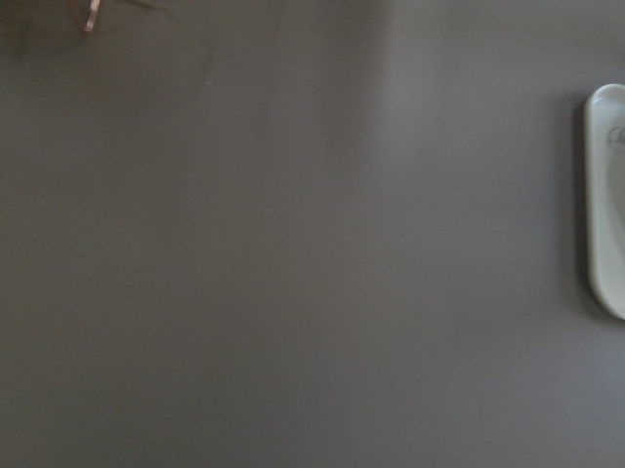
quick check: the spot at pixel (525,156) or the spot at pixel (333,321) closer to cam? the spot at pixel (333,321)
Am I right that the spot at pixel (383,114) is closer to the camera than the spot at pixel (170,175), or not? no
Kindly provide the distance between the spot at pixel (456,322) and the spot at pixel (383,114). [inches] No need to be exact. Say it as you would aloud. seven inches
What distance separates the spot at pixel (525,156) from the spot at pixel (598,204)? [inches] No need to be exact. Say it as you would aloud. three inches
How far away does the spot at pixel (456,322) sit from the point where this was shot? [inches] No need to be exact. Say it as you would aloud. fourteen inches
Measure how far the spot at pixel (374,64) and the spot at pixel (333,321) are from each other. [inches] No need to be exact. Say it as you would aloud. eight inches
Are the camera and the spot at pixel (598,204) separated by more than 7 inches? yes
